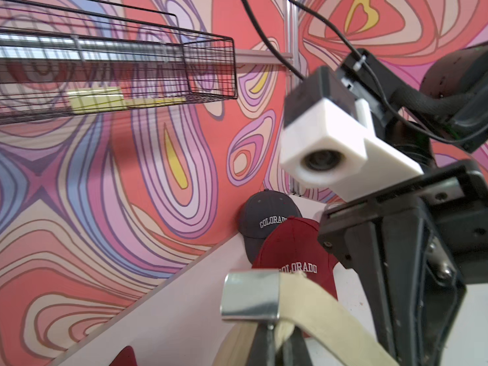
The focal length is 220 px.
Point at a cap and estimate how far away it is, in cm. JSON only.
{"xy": [268, 207], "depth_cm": 60.6}
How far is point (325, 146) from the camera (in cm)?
9.6
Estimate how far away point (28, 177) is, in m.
0.34
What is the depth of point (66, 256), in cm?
39.3
